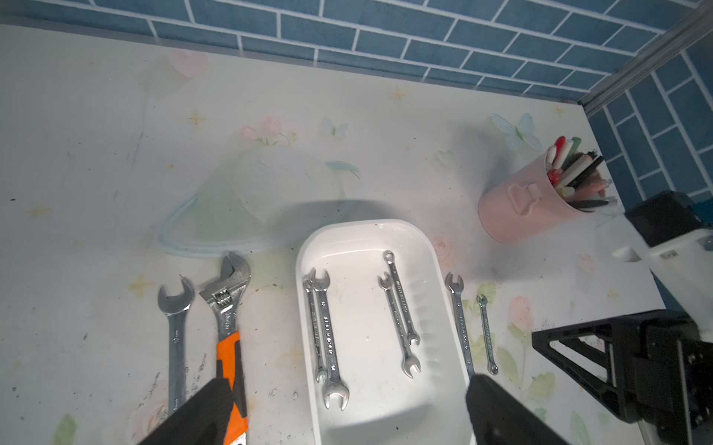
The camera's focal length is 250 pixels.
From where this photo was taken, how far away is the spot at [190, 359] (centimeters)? 26.6 centimeters.
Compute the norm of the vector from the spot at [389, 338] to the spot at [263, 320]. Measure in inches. 6.2 inches.
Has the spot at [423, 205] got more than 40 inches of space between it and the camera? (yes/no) No.
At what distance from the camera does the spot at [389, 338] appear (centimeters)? 31.9 centimeters.
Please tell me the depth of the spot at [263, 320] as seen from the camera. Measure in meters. 0.293 meters.
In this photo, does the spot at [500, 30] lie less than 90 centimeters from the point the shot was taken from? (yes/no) Yes.
